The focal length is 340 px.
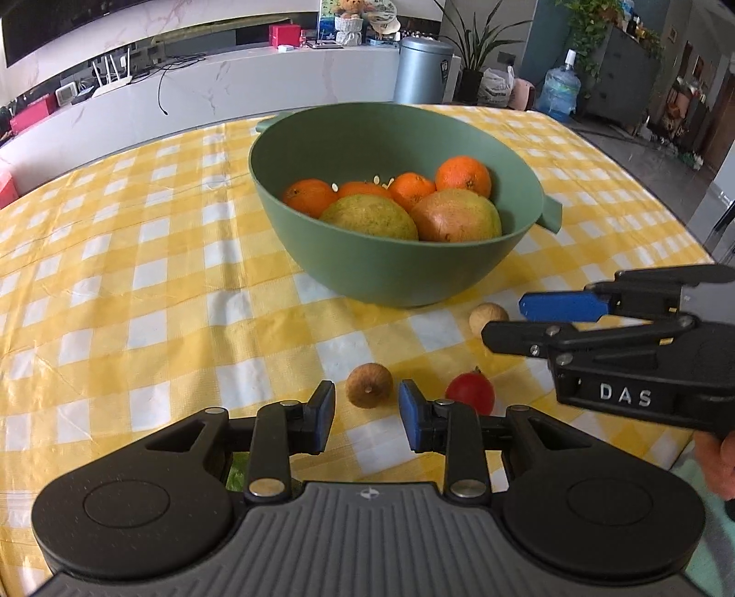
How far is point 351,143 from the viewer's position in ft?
0.921

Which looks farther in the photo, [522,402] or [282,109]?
[282,109]

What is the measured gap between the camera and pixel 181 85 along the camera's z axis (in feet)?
3.608

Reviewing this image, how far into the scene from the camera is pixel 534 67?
6.217 ft

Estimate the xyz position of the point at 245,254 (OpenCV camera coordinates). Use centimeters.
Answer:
(-9.4, -3.9, 24.7)

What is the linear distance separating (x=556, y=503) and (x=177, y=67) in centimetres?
175.6

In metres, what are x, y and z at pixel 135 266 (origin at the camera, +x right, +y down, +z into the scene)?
(-0.189, -0.032, 0.230)

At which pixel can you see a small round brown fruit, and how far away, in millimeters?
[368,385], 172 millimeters

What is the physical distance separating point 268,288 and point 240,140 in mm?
252

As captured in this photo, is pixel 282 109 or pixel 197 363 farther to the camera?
pixel 282 109

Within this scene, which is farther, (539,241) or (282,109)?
(282,109)

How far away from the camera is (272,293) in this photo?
226mm

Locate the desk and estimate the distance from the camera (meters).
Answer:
[137,285], 0.219 meters

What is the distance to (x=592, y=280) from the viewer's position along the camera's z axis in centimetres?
27.3

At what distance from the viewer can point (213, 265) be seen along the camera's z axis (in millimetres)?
237

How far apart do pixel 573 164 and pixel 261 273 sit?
499mm

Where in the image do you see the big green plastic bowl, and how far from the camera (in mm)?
(367, 275), 177 mm

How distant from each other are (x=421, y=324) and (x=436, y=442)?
0.127 metres

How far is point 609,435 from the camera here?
18.0cm

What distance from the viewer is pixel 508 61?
183.4cm
